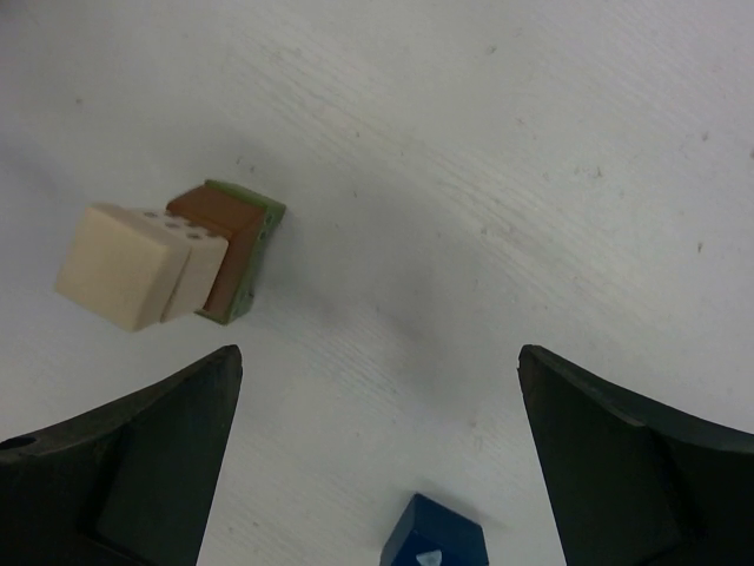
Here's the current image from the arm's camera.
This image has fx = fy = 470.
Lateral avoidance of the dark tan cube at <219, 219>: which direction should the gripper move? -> Right
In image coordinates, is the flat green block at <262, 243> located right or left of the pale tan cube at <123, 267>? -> Right
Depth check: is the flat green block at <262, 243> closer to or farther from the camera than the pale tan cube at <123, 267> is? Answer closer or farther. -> Farther
